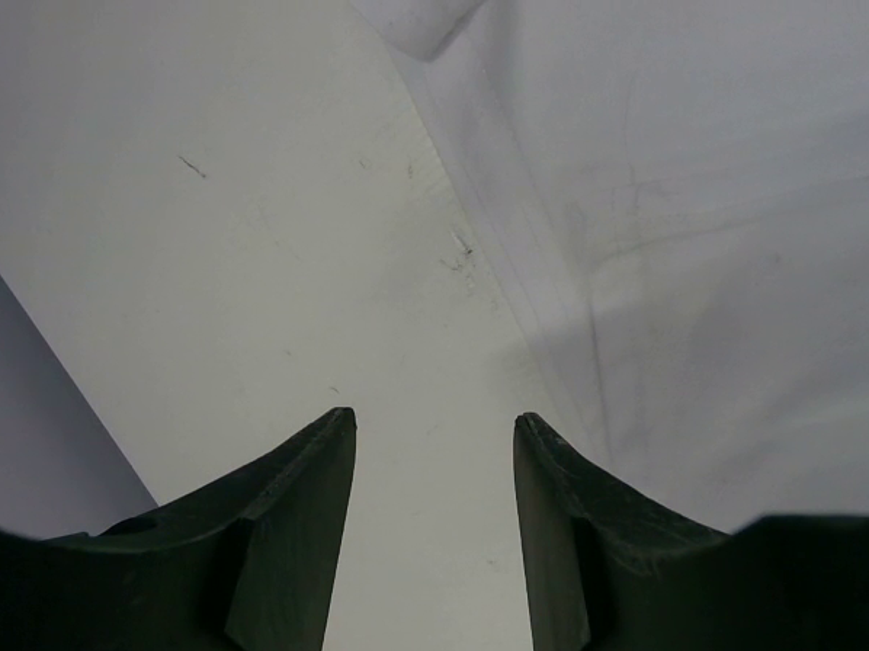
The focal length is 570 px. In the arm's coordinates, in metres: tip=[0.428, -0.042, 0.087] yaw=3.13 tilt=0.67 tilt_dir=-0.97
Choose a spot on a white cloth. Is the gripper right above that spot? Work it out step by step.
White cloth: pixel (688, 178)
Going straight down, the gripper lands at: (516, 346)
Offset right in the image ≈ 0.052 m
Offset up in the image ≈ 0.060 m
Image right, in the arm's axes = (cos(yaw), sin(yaw)) = (cos(3.13), sin(3.13)) = (-1.000, 0.012)
Image up, in the arm's axes = (-sin(yaw), cos(yaw)) = (-0.012, -1.000)
Move = offset right · image right + offset up · image up = 0.052 · (-1.000, 0.012) + 0.060 · (-0.012, -1.000) = (-0.053, -0.059) m
New position = tip + move = (0.428, -0.042) + (-0.053, -0.059) = (0.375, -0.101) m
Distance to move = √((-0.053)² + (-0.059)²) = 0.079 m
Lined up (within 0.02 m)? 0.079 ≥ 0.02, so no
